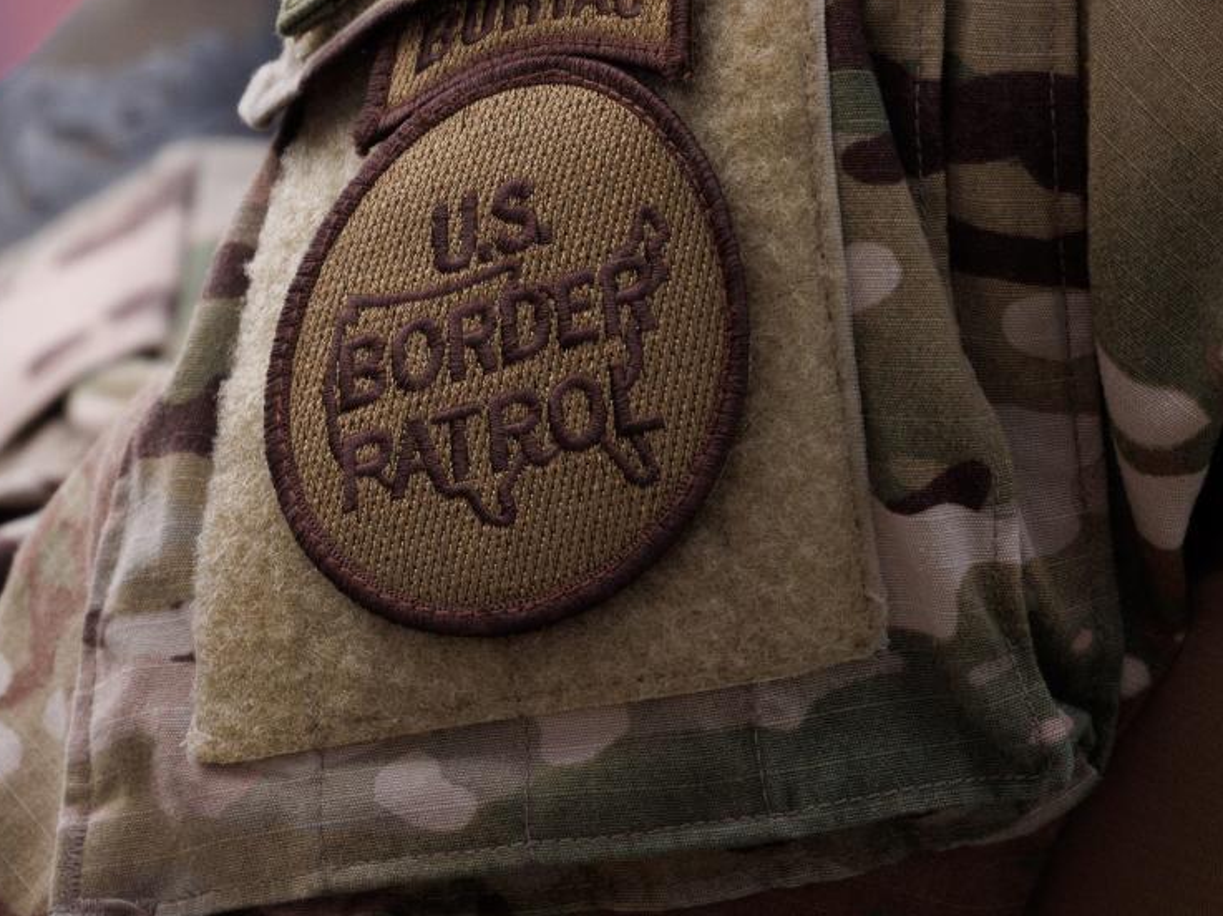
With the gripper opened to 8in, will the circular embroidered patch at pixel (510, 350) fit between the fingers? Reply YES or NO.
YES
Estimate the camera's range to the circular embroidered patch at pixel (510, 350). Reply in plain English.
Depth: 17.0in.
